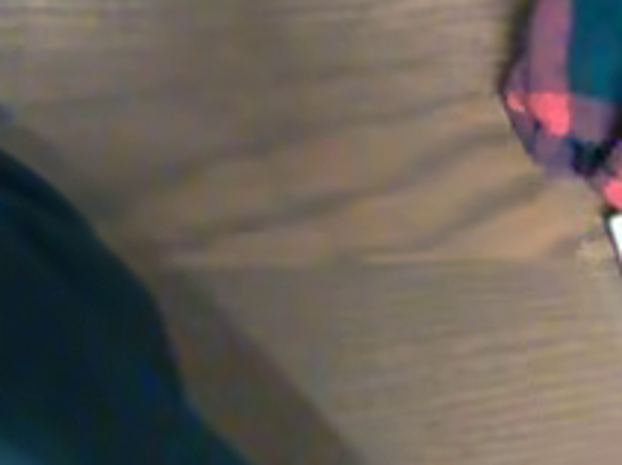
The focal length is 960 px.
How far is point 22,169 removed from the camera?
0.899ft

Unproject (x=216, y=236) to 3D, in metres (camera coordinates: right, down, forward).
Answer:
(-0.030, 0.001, 0.297)

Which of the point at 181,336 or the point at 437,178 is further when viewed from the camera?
the point at 437,178

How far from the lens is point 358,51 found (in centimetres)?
33.4

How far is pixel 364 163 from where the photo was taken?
0.322 meters

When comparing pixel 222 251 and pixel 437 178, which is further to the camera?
pixel 437 178

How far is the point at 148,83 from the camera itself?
0.304 meters

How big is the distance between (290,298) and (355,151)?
0.183 feet

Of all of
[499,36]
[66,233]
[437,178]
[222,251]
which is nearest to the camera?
[66,233]

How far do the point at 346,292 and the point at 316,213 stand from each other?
0.089 feet

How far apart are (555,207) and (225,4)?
5.14 inches

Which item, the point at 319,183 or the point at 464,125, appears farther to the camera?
the point at 464,125

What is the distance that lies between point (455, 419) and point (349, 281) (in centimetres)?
5.4

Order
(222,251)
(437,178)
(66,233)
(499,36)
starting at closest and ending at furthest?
1. (66,233)
2. (222,251)
3. (437,178)
4. (499,36)

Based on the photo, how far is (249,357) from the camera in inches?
11.39

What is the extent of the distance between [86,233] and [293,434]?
3.38 inches

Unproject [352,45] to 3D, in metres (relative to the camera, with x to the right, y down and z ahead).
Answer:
(0.012, -0.063, 0.334)

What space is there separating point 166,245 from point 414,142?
0.093 meters

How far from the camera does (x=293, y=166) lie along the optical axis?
0.313 meters

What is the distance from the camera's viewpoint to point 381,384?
0.991 feet

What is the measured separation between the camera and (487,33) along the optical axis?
0.354 meters

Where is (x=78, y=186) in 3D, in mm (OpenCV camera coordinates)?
(-71, -14, 286)

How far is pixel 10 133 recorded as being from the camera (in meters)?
0.282
